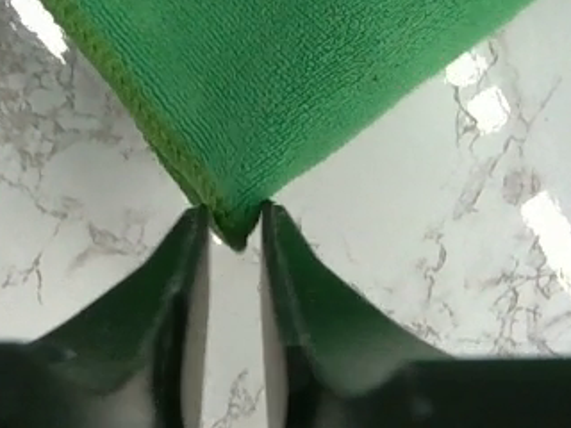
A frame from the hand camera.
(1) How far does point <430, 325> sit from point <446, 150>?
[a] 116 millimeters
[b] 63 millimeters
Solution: b
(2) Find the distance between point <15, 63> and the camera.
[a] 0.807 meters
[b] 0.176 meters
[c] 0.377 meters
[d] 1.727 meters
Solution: b
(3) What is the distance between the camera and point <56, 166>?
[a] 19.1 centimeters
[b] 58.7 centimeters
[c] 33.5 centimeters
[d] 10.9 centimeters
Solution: a
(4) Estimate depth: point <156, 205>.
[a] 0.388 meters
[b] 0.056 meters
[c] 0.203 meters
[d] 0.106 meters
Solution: c
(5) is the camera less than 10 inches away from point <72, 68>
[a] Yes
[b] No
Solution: a
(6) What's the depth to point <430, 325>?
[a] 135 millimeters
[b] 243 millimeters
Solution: b
